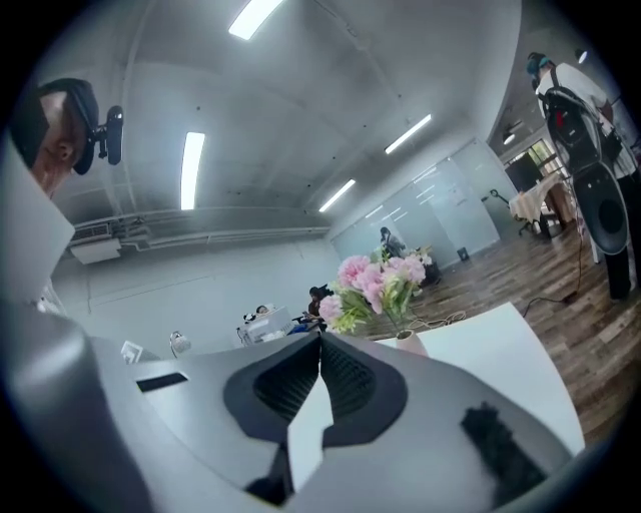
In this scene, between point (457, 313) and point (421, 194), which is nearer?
point (457, 313)

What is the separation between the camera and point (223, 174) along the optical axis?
8.598ft

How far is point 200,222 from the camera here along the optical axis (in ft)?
9.44

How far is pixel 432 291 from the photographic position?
2.49 metres

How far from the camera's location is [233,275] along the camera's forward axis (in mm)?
3157

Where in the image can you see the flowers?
(379, 281)

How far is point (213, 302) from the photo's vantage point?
2.67 metres

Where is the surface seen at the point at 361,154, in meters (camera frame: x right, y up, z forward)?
(1.083, 2.828, 3.663)

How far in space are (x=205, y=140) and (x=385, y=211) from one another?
4492 mm

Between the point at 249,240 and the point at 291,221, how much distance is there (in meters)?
1.44

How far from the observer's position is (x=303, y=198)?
460.9 centimetres

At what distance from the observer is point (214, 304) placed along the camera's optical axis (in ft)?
8.76

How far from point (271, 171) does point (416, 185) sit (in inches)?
145.36

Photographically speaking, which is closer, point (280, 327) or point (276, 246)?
point (280, 327)

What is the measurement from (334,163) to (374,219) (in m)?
1.99

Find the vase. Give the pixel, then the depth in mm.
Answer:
[409, 345], 229 mm

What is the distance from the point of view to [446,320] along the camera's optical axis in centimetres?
143.0

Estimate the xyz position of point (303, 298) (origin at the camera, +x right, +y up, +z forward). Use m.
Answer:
(-0.482, -1.108, 3.943)

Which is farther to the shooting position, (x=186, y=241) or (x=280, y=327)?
(x=186, y=241)
